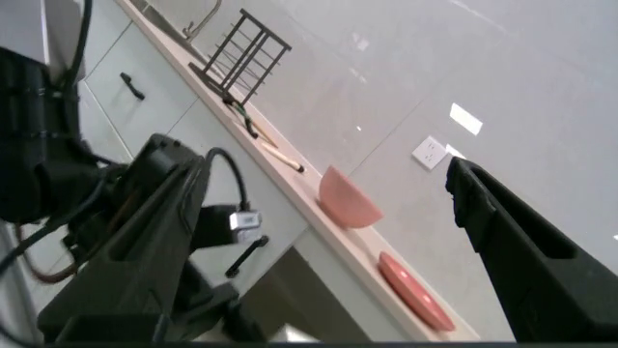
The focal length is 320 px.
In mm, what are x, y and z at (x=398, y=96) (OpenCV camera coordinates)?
(338, -288, 1145)

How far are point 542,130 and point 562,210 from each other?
24.2 centimetres

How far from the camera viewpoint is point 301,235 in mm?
539

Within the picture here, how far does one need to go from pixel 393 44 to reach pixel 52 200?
1204 mm

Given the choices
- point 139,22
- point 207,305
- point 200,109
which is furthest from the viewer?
point 139,22

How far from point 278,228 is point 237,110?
0.336 meters

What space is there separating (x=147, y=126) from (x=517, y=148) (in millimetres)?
1061

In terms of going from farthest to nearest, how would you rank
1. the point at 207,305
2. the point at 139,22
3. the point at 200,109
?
the point at 139,22 → the point at 200,109 → the point at 207,305

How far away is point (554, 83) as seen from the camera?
37.55 inches

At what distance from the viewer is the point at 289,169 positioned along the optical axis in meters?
0.663

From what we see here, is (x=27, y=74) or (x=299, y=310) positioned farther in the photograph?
(x=299, y=310)

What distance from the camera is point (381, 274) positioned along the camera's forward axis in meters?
0.521

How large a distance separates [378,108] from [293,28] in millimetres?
579

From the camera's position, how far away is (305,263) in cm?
52.2

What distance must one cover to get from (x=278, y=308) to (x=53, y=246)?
68.0cm

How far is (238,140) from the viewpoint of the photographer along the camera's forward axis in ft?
2.076

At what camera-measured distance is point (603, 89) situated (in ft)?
2.968

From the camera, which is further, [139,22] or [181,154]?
[139,22]

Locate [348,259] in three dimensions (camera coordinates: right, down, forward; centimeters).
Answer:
(6.6, 13.2, 49.0)

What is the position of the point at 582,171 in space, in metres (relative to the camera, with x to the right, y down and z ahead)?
(0.793, -0.011, 0.886)

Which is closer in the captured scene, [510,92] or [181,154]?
[181,154]

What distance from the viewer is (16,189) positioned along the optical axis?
0.240 metres

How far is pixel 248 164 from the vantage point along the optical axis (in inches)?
24.11
